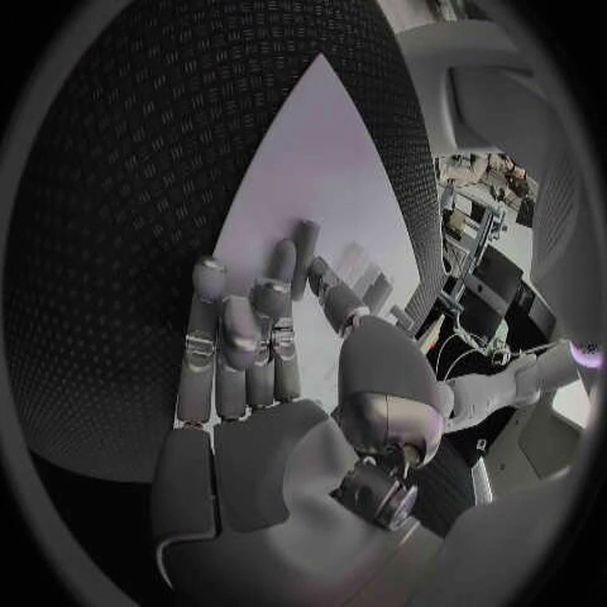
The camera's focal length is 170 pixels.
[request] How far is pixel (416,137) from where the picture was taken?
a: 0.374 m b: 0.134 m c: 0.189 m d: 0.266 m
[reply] b
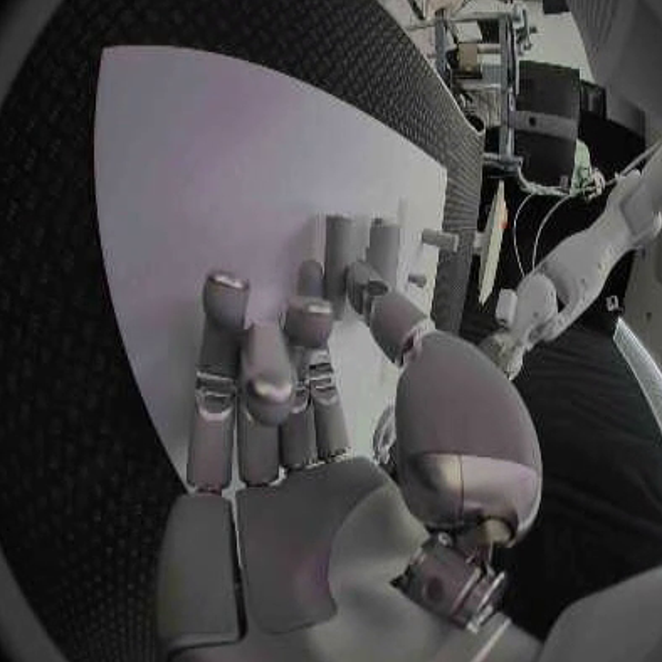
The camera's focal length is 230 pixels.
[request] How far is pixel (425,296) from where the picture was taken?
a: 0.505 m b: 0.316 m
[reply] b
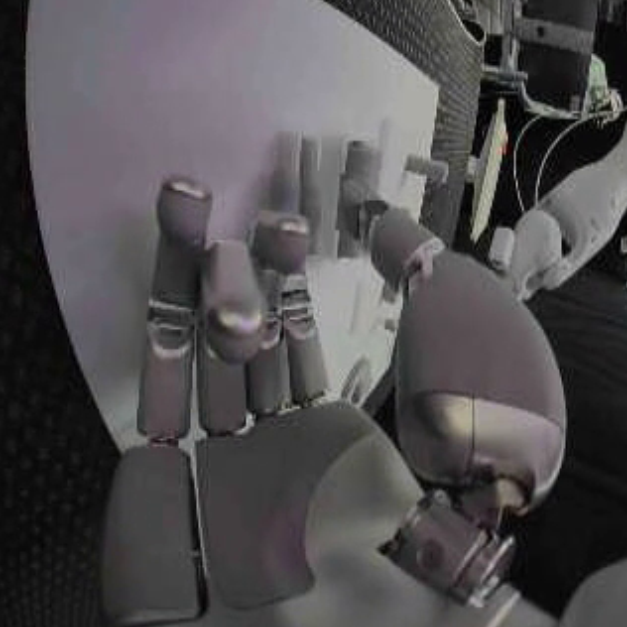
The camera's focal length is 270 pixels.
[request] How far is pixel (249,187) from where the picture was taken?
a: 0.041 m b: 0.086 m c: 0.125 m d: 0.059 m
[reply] c
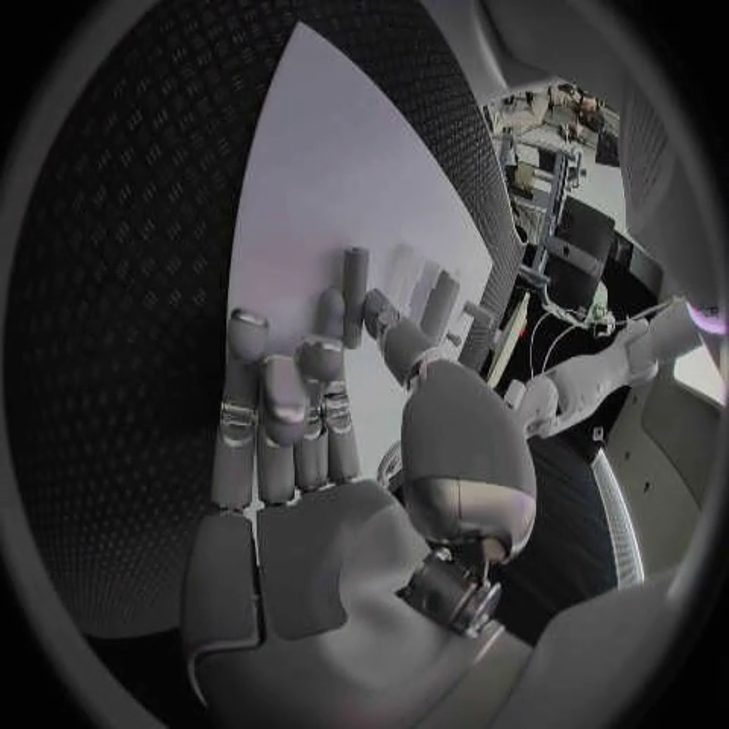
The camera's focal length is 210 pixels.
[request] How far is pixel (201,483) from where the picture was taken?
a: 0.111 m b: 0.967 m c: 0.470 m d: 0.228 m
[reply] a
